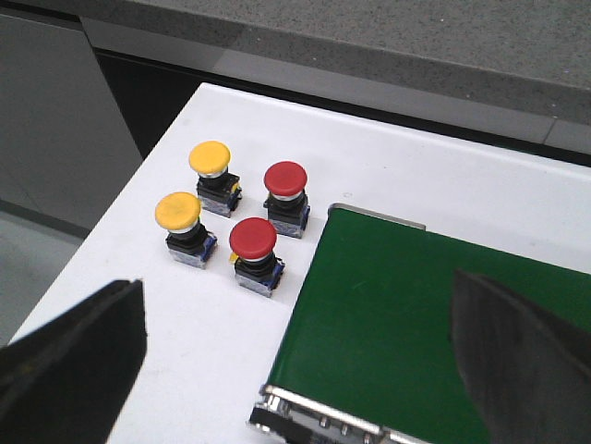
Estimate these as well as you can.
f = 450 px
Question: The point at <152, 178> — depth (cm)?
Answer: 50.0

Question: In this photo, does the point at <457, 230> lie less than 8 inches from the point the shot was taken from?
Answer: no

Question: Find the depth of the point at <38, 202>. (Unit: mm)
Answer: 1218

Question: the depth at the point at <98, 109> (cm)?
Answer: 75.0

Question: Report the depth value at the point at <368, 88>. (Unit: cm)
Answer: 51.7

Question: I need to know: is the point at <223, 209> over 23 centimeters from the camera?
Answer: yes

